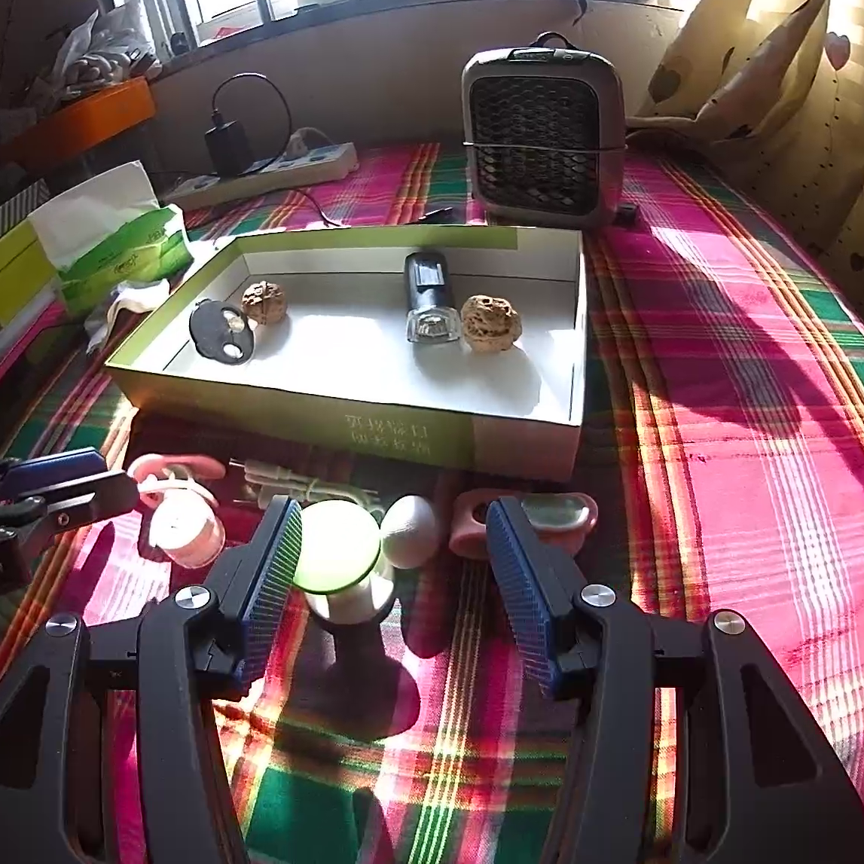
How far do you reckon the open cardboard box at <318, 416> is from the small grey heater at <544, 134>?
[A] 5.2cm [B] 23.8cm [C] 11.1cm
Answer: [B]
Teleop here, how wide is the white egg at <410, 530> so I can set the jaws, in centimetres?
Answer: 2.0cm
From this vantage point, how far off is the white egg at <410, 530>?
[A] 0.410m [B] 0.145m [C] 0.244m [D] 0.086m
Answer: [B]
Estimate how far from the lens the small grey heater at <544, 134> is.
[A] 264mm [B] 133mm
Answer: [A]
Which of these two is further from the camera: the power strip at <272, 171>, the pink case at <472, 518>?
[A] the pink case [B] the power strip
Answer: [B]
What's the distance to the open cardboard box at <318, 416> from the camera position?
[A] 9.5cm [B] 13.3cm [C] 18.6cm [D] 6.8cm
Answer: [C]
